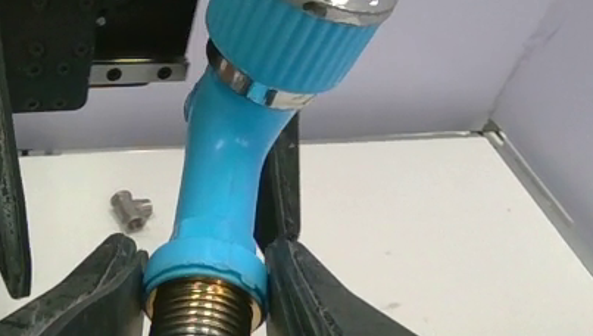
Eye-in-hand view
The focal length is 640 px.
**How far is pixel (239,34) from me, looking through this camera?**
5.2 in or so.

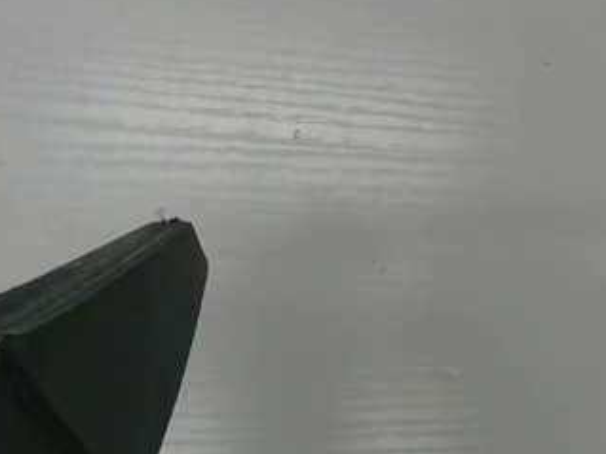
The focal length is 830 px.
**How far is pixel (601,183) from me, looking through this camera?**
10.9 in or so.

